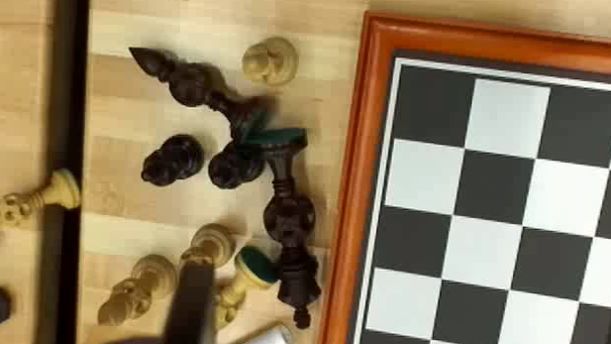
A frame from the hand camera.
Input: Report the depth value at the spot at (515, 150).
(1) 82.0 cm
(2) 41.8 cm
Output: 2
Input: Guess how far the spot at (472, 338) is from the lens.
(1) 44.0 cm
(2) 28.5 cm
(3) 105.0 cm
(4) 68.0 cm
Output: 1
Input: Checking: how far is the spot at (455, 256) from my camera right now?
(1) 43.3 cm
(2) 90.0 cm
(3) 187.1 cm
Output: 1
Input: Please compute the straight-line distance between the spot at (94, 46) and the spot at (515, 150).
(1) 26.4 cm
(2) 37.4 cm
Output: 1
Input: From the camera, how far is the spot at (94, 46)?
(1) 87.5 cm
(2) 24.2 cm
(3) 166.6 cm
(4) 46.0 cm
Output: 4
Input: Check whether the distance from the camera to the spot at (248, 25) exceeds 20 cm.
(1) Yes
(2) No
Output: 1
